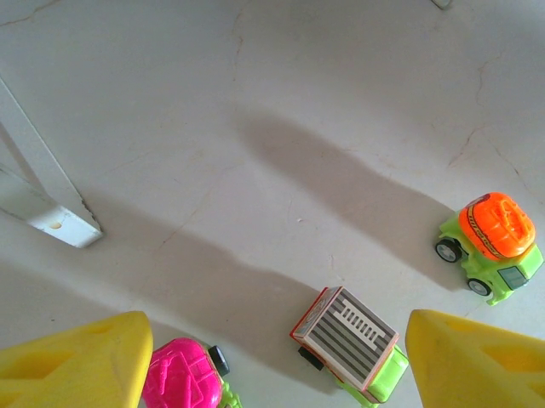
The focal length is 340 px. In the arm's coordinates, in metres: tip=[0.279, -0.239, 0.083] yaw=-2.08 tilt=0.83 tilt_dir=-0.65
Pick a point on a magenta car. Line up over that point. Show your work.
Magenta car: pixel (186, 371)
Going straight down, the gripper lands at: (257, 330)
Gap right in the image: about -0.029 m
Gap up in the image: about -0.014 m
Image right, in the arm's axes = (cos(yaw), sin(yaw)) = (cos(-2.08), sin(-2.08)) = (-0.487, -0.873)
Image up, in the arm's axes = (-sin(yaw), cos(yaw)) = (0.873, -0.487)
Move = gap right * image right + gap up * image up = -0.029 * (-0.487, -0.873) + (-0.014) * (0.873, -0.487) = (0.002, 0.032) m
New position = tip + move = (0.279, -0.239) + (0.002, 0.032) = (0.281, -0.207) m
Length of the move = sqrt(0.002^2 + 0.032^2) = 0.032 m
Lined up to begin with (within 0.02 m)? 0.032 >= 0.02, so no
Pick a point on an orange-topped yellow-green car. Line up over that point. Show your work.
Orange-topped yellow-green car: pixel (490, 234)
Going straight down, the gripper lands at: (257, 330)
Gap right in the image: about 0.102 m
Gap up in the image: about 0.040 m
Image right, in the arm's axes = (cos(yaw), sin(yaw)) = (cos(-2.08), sin(-2.08)) = (-0.487, -0.873)
Image up, in the arm's axes = (-sin(yaw), cos(yaw)) = (0.873, -0.487)
Move = gap right * image right + gap up * image up = 0.102 * (-0.487, -0.873) + 0.040 * (0.873, -0.487) = (-0.015, -0.109) m
New position = tip + move = (0.279, -0.239) + (-0.015, -0.109) = (0.264, -0.348) m
Length of the move = sqrt((-0.015)^2 + (-0.109)^2) = 0.110 m
Lined up to begin with (within 0.02 m)? 0.110 >= 0.02, so no
